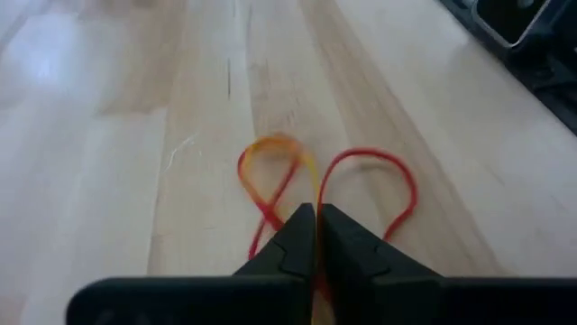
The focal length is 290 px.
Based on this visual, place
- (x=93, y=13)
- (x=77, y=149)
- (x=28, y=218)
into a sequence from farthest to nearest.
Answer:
(x=93, y=13) > (x=77, y=149) > (x=28, y=218)

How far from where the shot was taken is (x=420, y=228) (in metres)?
0.109

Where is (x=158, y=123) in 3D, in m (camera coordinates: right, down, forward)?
(-0.070, -0.022, 0.153)

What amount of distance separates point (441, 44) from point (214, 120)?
14.2 cm

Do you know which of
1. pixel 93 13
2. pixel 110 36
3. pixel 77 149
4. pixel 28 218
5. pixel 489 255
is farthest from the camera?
pixel 93 13

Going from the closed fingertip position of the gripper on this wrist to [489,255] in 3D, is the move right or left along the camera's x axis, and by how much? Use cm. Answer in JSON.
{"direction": "right", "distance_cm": 5.9}

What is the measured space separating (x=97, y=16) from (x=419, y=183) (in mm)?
269

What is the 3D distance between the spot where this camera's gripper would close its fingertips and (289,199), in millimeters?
16

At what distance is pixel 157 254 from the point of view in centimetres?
11.0

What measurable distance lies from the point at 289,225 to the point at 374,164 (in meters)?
0.059

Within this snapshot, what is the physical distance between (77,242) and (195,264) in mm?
51

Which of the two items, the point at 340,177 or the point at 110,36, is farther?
the point at 110,36

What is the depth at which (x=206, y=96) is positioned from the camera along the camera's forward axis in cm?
16.3

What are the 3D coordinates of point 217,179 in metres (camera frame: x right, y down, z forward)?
(-0.032, 0.006, 0.129)

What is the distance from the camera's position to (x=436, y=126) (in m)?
0.137

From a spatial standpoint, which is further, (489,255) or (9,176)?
(9,176)

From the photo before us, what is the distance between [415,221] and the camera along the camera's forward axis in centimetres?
11.1

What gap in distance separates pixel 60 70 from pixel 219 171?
14.9cm

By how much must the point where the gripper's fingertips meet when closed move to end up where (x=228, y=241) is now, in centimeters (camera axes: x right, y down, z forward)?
(-3.4, 1.0, 0.2)

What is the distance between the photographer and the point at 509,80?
0.152 m

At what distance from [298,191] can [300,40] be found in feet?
0.375

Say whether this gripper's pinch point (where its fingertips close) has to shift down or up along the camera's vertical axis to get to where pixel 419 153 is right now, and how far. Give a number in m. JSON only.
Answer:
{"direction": "up", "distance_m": 0.024}

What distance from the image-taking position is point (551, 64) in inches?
5.78

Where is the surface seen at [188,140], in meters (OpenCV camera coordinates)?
(-0.050, -0.012, 0.144)

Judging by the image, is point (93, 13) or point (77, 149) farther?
point (93, 13)

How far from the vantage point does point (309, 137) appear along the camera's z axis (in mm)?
139

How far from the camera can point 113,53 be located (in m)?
0.198
